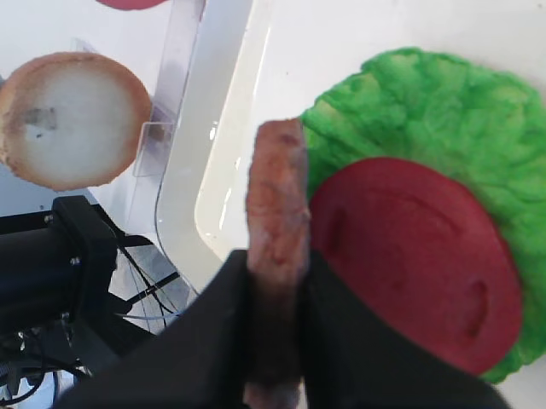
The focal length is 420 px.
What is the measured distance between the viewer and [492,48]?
0.486 feet

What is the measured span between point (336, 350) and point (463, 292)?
83mm

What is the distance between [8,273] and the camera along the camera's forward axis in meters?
0.394

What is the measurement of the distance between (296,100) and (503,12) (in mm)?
99

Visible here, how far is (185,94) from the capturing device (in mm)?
245

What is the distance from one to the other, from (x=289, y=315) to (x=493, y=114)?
0.091 m

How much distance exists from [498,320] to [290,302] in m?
0.071

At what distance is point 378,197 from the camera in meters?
0.152

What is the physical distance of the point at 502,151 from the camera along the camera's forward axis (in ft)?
0.432

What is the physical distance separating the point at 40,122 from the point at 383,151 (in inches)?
8.11

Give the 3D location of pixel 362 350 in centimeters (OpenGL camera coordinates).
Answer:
(1.4, -2.6, -6.9)

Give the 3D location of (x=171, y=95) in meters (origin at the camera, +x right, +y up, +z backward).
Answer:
(-0.072, 0.067, -0.289)

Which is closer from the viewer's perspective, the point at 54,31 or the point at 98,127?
the point at 98,127

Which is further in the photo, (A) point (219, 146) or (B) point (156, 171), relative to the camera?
(B) point (156, 171)

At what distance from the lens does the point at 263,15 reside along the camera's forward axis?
22.5 centimetres

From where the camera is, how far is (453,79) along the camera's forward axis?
14.1 centimetres

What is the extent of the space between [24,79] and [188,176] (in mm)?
107

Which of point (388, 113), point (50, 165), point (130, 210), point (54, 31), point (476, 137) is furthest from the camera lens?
point (54, 31)

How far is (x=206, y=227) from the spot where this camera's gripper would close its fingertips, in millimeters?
173

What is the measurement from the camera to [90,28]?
36.6 cm

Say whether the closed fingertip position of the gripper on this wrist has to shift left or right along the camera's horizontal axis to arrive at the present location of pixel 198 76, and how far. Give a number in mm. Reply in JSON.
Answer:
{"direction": "left", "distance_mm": 44}

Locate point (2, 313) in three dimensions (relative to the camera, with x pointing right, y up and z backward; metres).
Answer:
(-0.258, -0.116, -0.397)

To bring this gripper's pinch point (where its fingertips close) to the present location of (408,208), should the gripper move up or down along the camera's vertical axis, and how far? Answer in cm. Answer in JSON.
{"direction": "up", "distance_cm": 1.9}

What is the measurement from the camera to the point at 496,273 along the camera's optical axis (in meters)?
0.128

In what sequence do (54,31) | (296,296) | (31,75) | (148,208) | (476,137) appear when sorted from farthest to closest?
(54,31) > (148,208) > (31,75) > (476,137) > (296,296)

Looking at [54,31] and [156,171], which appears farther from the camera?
[54,31]

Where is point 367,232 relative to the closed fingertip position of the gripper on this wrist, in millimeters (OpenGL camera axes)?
(35, 10, -34)
